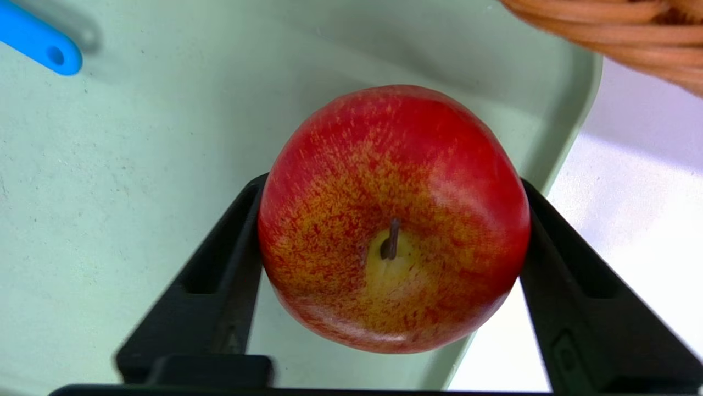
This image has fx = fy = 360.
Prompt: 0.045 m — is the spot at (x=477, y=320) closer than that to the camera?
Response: No.

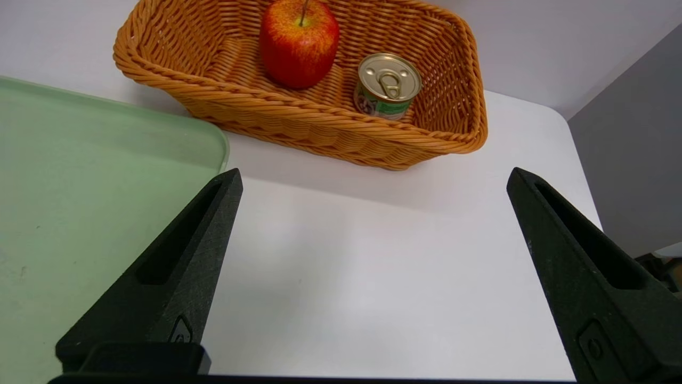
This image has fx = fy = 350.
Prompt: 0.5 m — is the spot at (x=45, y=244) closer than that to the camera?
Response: Yes.

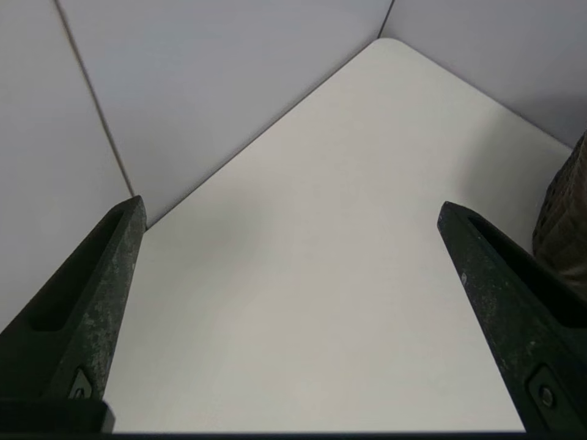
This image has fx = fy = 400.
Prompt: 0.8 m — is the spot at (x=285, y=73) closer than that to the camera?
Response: Yes.

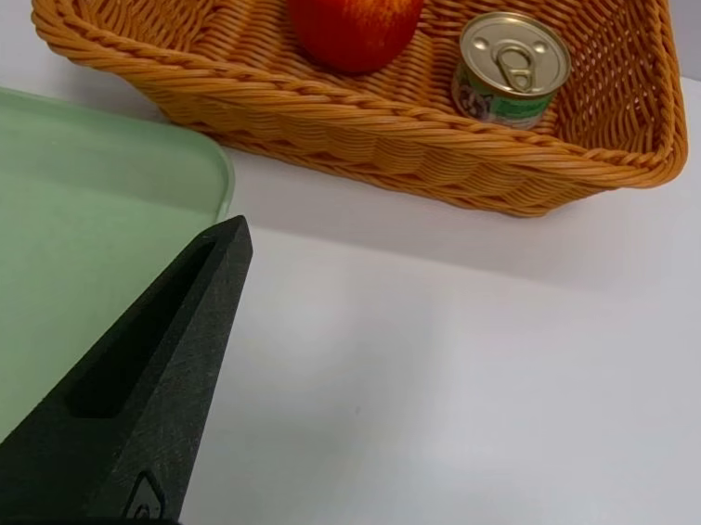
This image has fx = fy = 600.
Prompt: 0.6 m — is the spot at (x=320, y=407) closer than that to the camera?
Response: Yes.

